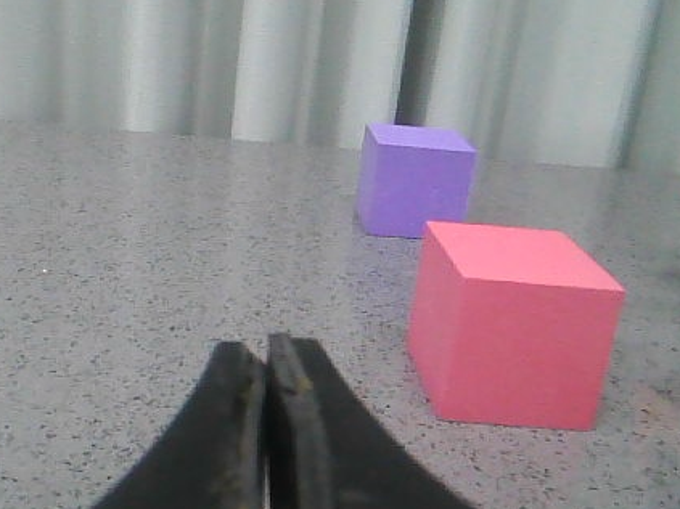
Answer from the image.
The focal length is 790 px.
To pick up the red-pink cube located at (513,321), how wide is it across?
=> 3.3 inches
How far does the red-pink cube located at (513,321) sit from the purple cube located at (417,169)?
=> 8.0 inches
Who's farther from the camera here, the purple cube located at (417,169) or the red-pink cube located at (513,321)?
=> the purple cube
